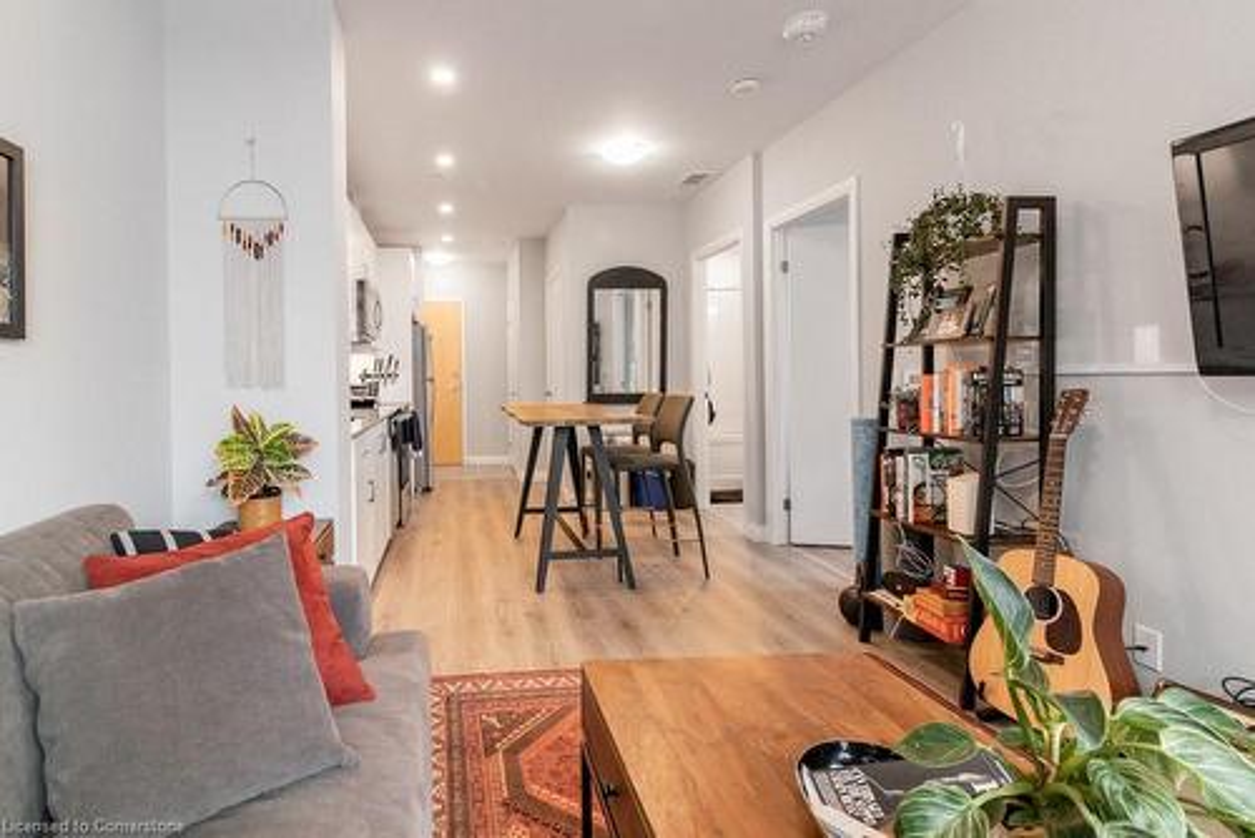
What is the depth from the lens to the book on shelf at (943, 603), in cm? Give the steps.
Opposite edges: (910, 599), (970, 604)
Real size across the view ≈ 21.6 cm
Size in the image = sqrt((970 - 910)^2 + (604 - 599)^2) = 60 px
Focal length ≈ 860 px
Distance = focal length * real size / size in the image = 860 * 21.6 / 60 = 309.6 cm
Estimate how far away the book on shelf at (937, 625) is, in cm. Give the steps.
Opposite edges: (907, 620), (968, 620)
Real size across the view ≈ 21.2 cm
Size in the image = 968 - 907 = 61 px
Distance = focal length * real size / size in the image = 860 * 21.2 / 61 = 298.9 cm
